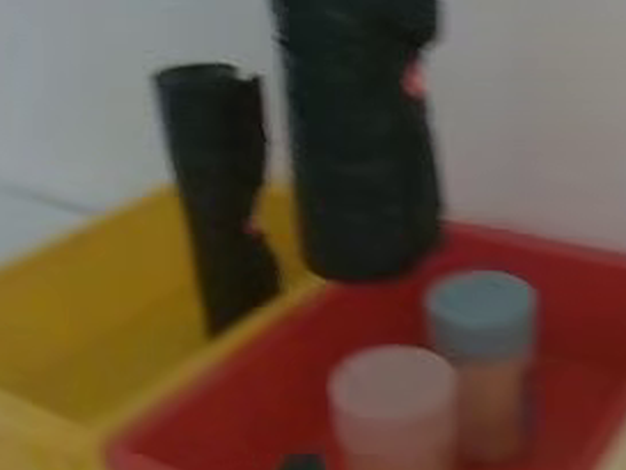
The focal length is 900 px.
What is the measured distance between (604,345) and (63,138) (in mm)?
458

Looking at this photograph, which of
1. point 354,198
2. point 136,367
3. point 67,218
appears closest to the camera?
point 354,198

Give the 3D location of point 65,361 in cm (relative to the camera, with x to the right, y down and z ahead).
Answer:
(-14.1, 7.4, 55.4)

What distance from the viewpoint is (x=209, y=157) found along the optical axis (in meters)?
0.47

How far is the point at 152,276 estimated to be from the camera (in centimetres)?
59.7

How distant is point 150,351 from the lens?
0.55m

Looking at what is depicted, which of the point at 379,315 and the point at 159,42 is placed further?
the point at 159,42

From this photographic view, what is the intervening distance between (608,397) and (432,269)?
0.12 metres

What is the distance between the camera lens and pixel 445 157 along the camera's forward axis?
1.748 ft

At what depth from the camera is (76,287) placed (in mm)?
565

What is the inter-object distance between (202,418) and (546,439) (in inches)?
6.47

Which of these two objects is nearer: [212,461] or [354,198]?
[354,198]

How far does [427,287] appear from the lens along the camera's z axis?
1.684 ft

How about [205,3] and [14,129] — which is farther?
[14,129]

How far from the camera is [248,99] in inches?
18.60

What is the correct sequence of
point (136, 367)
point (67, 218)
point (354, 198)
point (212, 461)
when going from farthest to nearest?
point (67, 218) → point (136, 367) → point (212, 461) → point (354, 198)

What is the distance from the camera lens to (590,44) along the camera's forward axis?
0.45 meters

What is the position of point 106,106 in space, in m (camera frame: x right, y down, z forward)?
(-0.145, -0.092, 0.689)

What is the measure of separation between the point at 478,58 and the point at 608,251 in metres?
0.13

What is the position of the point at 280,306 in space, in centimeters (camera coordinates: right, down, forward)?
(-1.5, 3.6, 45.8)

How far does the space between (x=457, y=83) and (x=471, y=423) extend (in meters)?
0.20

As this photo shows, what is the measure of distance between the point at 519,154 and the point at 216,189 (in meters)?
0.17

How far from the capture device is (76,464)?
0.39 m
